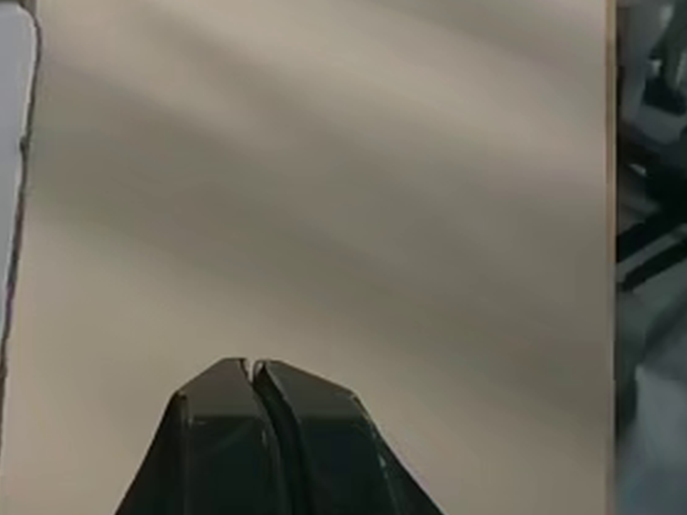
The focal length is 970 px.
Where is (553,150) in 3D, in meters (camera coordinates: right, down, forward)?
(0.063, -0.032, 0.316)

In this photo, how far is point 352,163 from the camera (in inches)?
10.69

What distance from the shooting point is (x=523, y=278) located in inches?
9.93

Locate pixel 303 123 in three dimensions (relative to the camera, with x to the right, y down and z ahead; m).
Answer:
(-0.012, -0.038, 0.282)

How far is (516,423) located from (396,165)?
3.73 inches

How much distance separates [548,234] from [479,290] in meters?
0.040

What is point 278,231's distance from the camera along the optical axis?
0.235 m

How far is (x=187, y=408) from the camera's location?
0.077m

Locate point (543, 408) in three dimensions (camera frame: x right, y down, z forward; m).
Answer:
(0.042, 0.032, 0.214)

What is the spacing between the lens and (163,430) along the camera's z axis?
2.99 inches

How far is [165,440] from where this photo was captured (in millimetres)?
74

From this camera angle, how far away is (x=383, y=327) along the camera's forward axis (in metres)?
0.219

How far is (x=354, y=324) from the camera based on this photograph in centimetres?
21.6

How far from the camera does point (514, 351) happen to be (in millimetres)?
227
